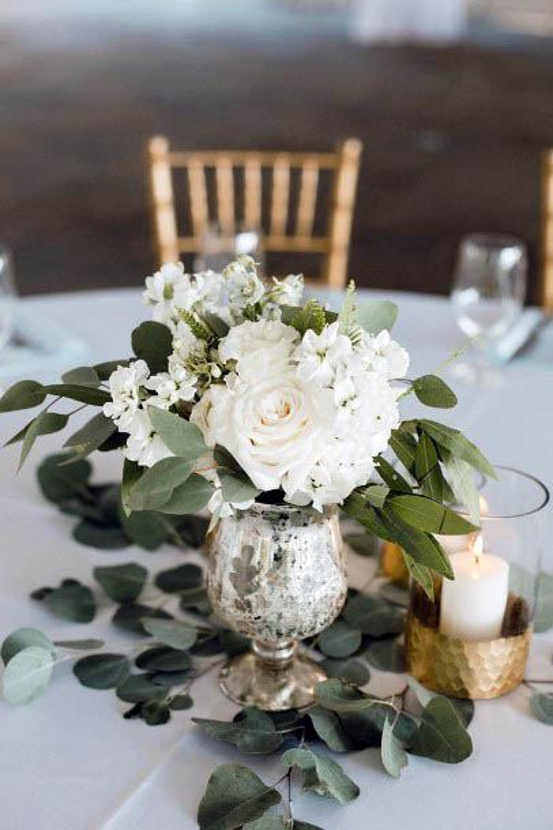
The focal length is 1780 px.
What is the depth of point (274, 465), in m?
1.241
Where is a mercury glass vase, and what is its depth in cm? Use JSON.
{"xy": [275, 598], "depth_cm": 133.6}
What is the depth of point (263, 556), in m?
1.327
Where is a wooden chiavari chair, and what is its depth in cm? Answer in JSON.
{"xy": [254, 199], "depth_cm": 282.6}
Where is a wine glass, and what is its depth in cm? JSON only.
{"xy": [488, 295], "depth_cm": 201.9}
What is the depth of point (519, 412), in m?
1.923
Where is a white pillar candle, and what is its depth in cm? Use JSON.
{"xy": [474, 594], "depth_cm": 139.0}
